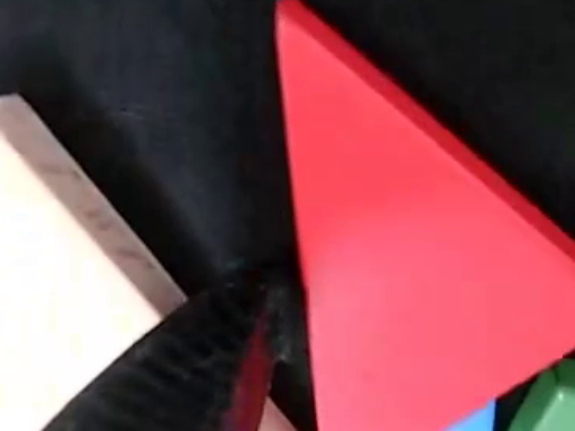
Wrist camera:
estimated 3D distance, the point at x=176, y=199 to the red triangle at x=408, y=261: 37 millimeters.
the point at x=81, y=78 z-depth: 101 millimeters.
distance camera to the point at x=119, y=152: 108 millimeters.
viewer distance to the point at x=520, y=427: 129 millimeters.
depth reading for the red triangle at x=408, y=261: 105 millimeters.
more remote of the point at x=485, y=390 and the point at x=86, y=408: The point at x=485, y=390.
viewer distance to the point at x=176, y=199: 112 millimeters.
